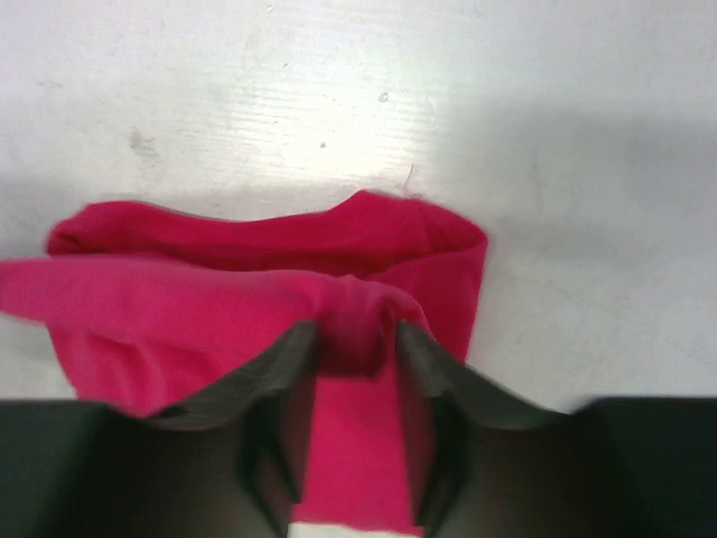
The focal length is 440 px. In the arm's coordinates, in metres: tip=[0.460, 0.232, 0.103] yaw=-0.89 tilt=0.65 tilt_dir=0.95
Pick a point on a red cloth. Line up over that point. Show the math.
Red cloth: at (155, 299)
Where the gripper would land: (347, 323)
Offset right in the picture ≈ -0.081 m
Offset up in the picture ≈ 0.000 m
Picture right, in the arm's axes = (cos(yaw), sin(yaw)) = (cos(-0.89), sin(-0.89)) = (0.629, -0.777)
Picture up, in the arm's axes = (-sin(yaw), cos(yaw)) = (0.777, 0.629)
Move = offset right * picture right + offset up * picture up = -0.081 * (0.629, -0.777) + 0.000 * (0.777, 0.629) = (-0.051, 0.063) m
Target = tip + move = (0.460, 0.232) + (-0.051, 0.063) = (0.409, 0.295) m
Length of the move = sqrt((-0.051)^2 + 0.063^2) = 0.081 m
Lined up to begin with (within 0.02 m)? 0.081 >= 0.02, so no
